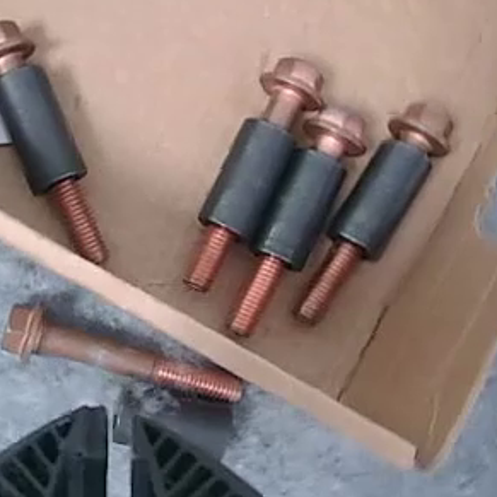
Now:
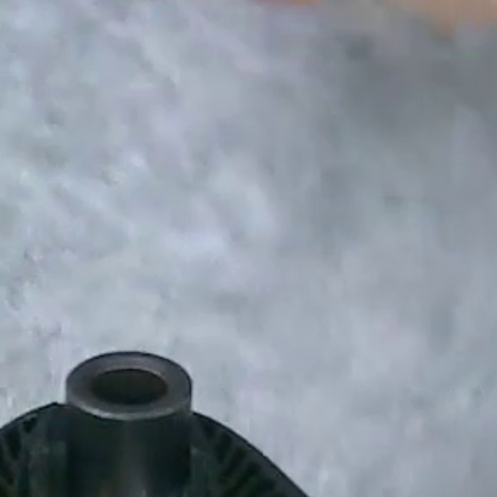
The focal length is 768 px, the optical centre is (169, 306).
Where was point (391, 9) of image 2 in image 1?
[294, 416]
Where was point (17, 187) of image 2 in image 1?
out of view
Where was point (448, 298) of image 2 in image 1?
out of view
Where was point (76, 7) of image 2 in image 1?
[61, 390]
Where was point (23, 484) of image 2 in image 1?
on the gripper
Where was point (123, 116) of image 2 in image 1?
hidden
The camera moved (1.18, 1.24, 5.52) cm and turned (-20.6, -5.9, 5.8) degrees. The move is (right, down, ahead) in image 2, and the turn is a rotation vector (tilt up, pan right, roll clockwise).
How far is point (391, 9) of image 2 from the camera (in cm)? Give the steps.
In image 1: (294, 416)
Lens distortion: small
Without the rotation = (294, 416) rotated by (20.6, 5.9, -5.8) degrees = (377, 118)
Shift in y = 118 - 9 = 109 px
Pixels from centre = 118 - 306 = -188 px
Depth = (focal length * move down - pixels from centre * move ahead) / shift = (768 * 1.24 - (-188) * 5.52) / 109 = (952.32 - (-1037.76)) / 109 = 1990.08 / 109 = 18.3 cm
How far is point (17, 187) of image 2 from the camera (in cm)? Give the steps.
In image 1: out of view, so can't triangulate
Depth: about 20.0 cm
